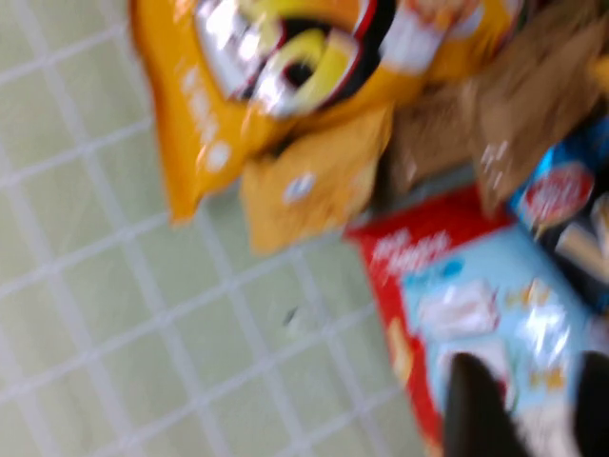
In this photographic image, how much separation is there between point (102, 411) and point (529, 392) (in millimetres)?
226

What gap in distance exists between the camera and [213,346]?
33.0 cm

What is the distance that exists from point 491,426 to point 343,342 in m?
0.259

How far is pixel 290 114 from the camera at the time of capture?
279 millimetres

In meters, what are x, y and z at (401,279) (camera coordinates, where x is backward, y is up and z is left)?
(-0.308, -0.021, -0.052)

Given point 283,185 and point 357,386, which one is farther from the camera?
point 357,386

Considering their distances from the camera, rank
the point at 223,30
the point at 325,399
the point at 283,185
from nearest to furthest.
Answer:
the point at 223,30, the point at 283,185, the point at 325,399

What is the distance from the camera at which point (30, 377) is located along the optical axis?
0.313 metres

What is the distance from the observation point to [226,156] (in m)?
0.285

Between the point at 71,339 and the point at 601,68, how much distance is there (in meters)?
0.304

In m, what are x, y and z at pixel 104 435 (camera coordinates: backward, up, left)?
(-0.321, -0.107, 0.110)

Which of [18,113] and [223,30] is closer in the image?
[223,30]

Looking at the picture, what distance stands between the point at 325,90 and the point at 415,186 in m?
0.084

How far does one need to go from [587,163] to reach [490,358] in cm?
10.8

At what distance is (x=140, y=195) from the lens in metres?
0.320

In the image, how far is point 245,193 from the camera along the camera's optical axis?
0.304 meters

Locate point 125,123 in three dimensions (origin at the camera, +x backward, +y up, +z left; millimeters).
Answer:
(-318, 64, 98)

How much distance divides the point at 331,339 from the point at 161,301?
101 mm

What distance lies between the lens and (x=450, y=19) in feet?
0.898

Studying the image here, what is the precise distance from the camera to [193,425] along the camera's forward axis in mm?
329

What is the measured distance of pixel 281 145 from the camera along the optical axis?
291 mm

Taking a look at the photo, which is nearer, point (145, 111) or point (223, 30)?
point (223, 30)

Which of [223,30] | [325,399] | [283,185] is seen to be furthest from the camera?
[325,399]
